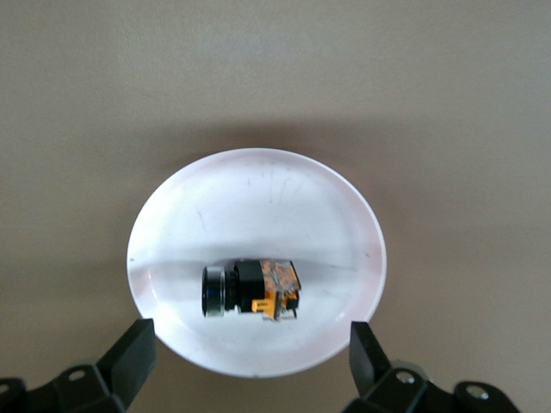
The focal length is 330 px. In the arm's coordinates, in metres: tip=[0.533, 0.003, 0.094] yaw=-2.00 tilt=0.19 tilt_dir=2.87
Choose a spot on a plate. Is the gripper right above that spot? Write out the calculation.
Plate: pixel (251, 202)
Where the gripper would land: (258, 250)
Offset right in the image ~ -0.004 m
Offset up in the image ~ 0.039 m
Image right, in the arm's axes = (cos(yaw), sin(yaw)) = (cos(-2.00), sin(-2.00)) = (-0.416, -0.909)
Image up, in the arm's axes = (-sin(yaw), cos(yaw)) = (0.909, -0.416)
Move = offset right * image right + offset up * image up = -0.004 * (-0.416, -0.909) + 0.039 * (0.909, -0.416) = (0.037, -0.013) m
Goal = tip + move = (0.533, 0.003) + (0.037, -0.013) = (0.570, -0.010) m
Distance to move = sqrt(0.037**2 + (-0.013)**2) = 0.039 m
Lined up (within 0.02 m)? 0.039 >= 0.02, so no
